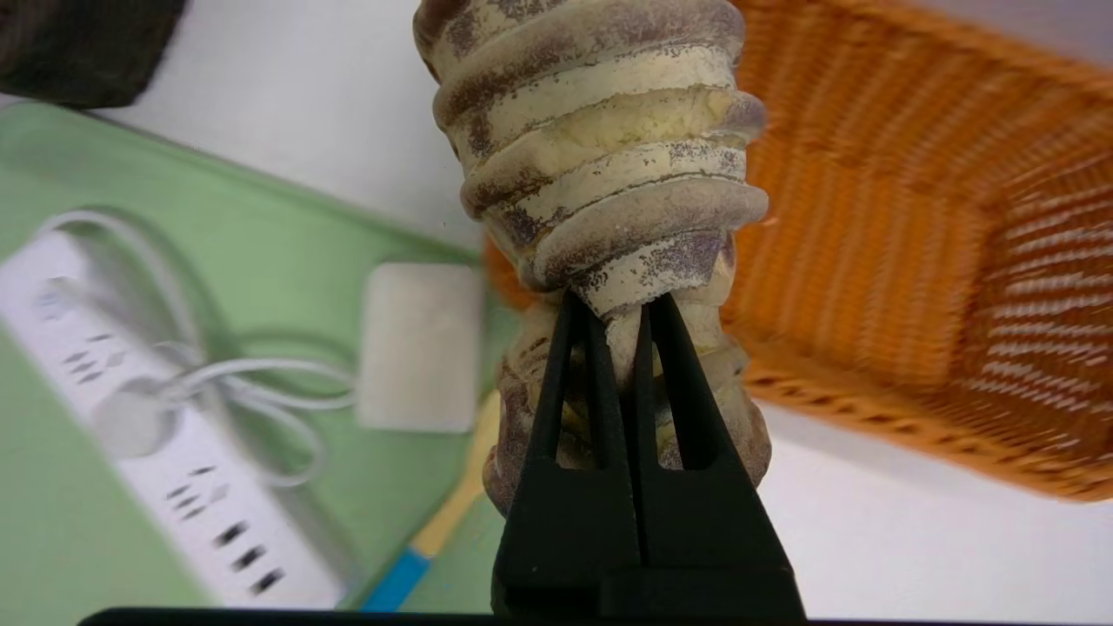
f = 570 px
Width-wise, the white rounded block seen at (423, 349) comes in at 6.1 centimetres.
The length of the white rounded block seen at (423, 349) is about 8.5 centimetres.
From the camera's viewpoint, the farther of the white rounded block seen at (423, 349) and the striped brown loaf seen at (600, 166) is the white rounded block.
